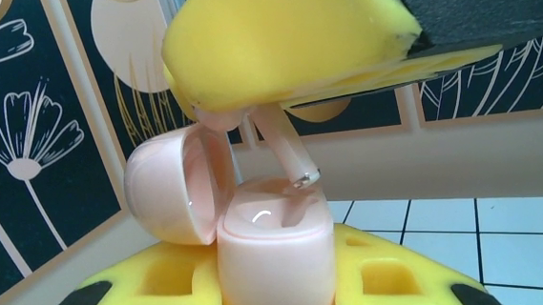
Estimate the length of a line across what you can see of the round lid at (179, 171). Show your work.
Real span ≈ 2.3 cm
Edge pixels: (179, 129), (179, 243)
Span in pixels = 243 − 129 = 114 px
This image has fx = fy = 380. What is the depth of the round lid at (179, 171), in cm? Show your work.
Distance = focal length × real span / span in pixels = 380 × 2.3 / 114 = 7.7 cm
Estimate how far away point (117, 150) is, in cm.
65.4
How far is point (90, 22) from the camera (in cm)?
64.3
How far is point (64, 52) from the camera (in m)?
0.594
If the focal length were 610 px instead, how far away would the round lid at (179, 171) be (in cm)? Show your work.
Distance = focal length × real span / span in pixels = 610 × 2.3 / 114 = 12.3 cm
